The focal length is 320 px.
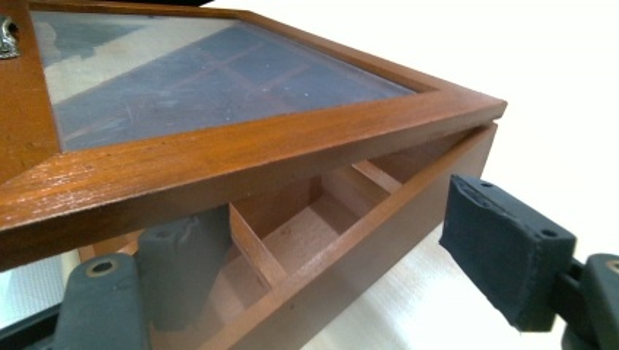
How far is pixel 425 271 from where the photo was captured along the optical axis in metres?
0.17

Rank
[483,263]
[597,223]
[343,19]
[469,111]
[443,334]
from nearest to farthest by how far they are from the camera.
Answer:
1. [483,263]
2. [469,111]
3. [443,334]
4. [597,223]
5. [343,19]

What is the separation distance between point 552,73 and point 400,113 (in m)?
0.24

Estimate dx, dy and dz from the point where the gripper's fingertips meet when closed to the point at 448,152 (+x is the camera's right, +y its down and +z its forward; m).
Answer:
(0.051, -0.016, 0.022)

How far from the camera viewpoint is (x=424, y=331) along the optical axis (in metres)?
0.15

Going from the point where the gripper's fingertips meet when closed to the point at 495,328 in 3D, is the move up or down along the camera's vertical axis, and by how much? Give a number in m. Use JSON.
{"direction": "down", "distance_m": 0.065}

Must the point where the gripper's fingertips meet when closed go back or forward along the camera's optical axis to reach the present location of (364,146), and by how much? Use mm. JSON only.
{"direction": "back", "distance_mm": 22}

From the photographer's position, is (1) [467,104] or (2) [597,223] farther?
(2) [597,223]

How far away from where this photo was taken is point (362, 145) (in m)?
0.09

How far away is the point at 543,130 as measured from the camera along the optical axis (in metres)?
0.22

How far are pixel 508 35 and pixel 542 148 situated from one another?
0.17m

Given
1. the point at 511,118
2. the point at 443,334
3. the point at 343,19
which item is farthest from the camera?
the point at 343,19

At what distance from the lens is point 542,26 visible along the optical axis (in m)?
0.32

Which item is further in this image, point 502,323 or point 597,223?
point 597,223

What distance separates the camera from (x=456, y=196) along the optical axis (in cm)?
9.1

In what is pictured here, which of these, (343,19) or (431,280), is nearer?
(431,280)

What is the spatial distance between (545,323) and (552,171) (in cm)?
16.3

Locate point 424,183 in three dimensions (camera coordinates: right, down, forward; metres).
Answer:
(0.041, 0.003, 0.112)

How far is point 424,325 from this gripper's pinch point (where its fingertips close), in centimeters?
8.9

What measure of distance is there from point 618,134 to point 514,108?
0.06 meters

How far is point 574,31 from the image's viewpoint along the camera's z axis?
30.2 cm

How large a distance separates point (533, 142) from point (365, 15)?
0.28m

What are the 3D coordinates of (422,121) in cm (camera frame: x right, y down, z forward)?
(3.8, -1.8, 10.6)

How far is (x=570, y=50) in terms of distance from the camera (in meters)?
0.28

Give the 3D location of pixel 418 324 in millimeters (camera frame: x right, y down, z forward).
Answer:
(53, 72, 152)

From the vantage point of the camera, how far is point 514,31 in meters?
0.32
